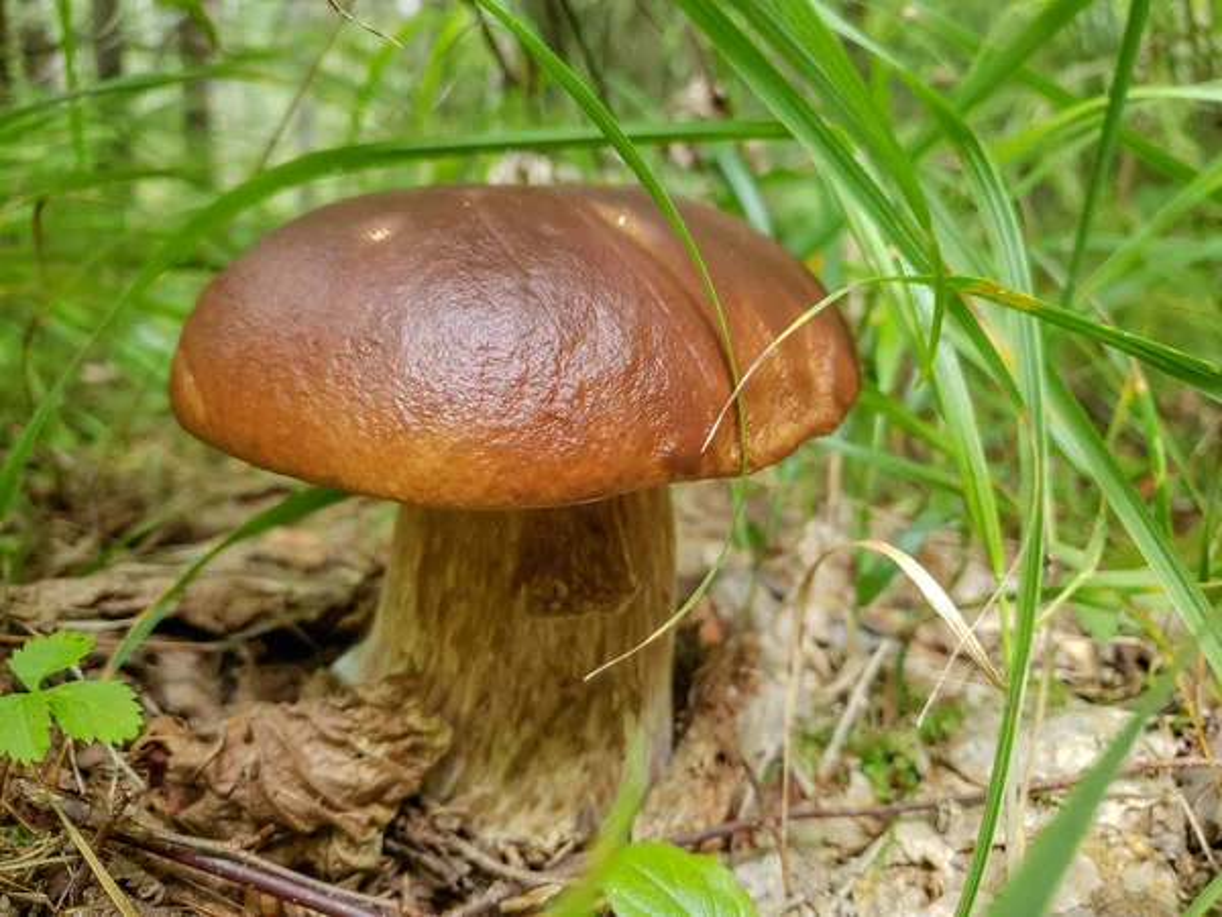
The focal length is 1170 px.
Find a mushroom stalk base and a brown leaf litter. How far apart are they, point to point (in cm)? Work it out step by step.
Mushroom stalk base: at (530, 653), depth ~ 23.2 cm
Brown leaf litter: at (302, 773), depth ~ 21.5 cm
Gap across the image ~ 4.5 cm
Depth gap = 23.2 - 21.5 = 1.7 cm
Distance = sqrt(gap across the image**2 + depth gap**2) = sqrt(4.5**2 + 1.7**2) = 4.8 cm
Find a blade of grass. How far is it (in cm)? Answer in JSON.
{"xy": [1031, 471], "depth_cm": 20.3}
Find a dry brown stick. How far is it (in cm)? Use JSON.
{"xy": [915, 803], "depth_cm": 22.1}
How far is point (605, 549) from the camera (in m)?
0.23
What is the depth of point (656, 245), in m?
0.20
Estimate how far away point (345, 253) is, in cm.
19.4
